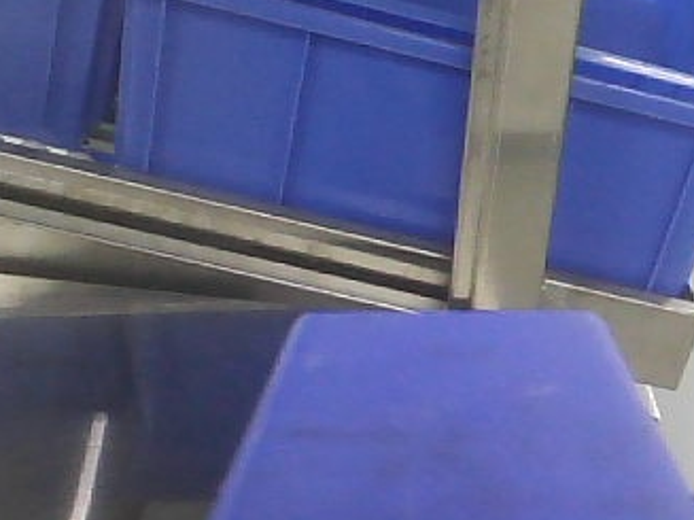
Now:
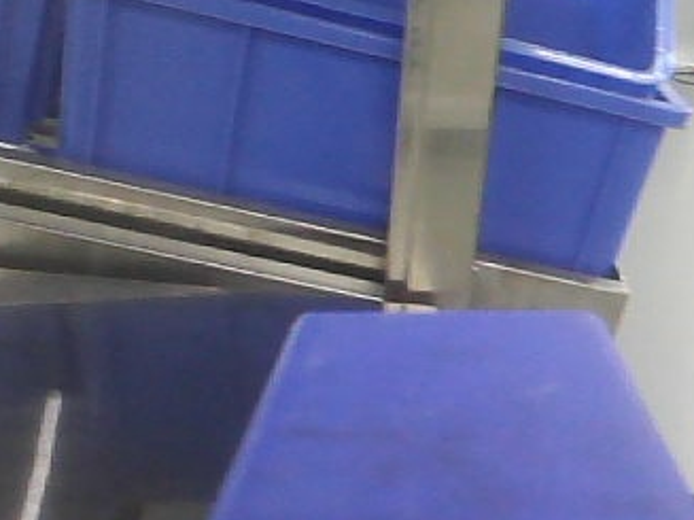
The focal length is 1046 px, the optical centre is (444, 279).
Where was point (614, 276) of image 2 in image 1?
[688, 297]
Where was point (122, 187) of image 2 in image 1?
[179, 197]
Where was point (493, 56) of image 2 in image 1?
[568, 65]
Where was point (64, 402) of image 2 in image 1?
[119, 424]
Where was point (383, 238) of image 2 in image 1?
[448, 254]
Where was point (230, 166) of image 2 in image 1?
[289, 176]
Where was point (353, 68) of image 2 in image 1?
[418, 76]
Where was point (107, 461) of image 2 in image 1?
[162, 491]
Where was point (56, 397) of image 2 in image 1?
[110, 420]
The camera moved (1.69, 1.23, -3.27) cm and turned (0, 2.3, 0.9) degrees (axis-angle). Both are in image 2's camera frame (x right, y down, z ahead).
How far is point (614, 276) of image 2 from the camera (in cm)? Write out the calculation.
Match in image 1: (688, 297)
Lens distortion: small
Without the rotation = (688, 297) rotated by (0, -2.3, -0.9) degrees = (644, 293)
Parallax in x = 644 - 614 = 30 px
Pixels from centre = 644 - 444 = 200 px
Depth = (focal length * move right - pixels from centre * move ahead) / parallax = (1046 * 1.69 - 200 * (-3.27)) / 30 = (1767.74 - (-654)) / 30 = 2421.74 / 30 = 80.7 cm
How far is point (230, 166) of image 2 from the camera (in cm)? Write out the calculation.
Match in image 1: (289, 176)
Lens distortion: small
Without the rotation = (289, 176) rotated by (0, -2.3, -0.9) degrees = (244, 178)
Parallax in x = 244 - 230 = 14 px
Pixels from centre = 244 - 444 = -200 px
Depth = (focal length * move right - pixels from centre * move ahead) / parallax = (1046 * 1.69 - (-200) * (-3.27)) / 14 = (1767.74 - 654) / 14 = 1113.74 / 14 = 79.6 cm
